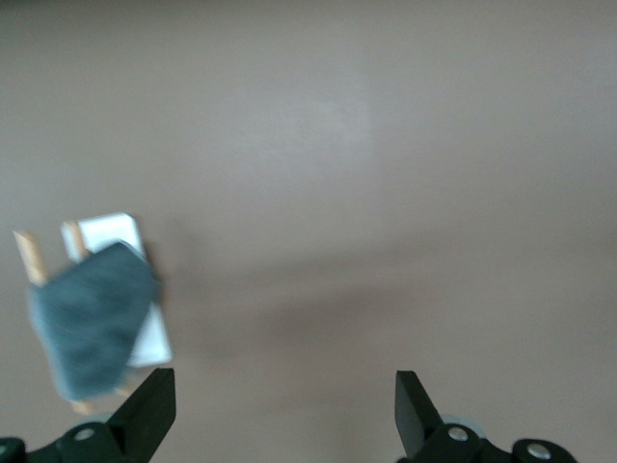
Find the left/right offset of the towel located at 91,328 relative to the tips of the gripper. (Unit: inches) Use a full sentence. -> To line the gripper up with the towel located at 91,328, it needs to move 10.5 inches left.
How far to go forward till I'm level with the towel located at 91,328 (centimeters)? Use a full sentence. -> Along the tool axis, the towel located at 91,328 sits beyond the tool tip by 29.5 centimeters.
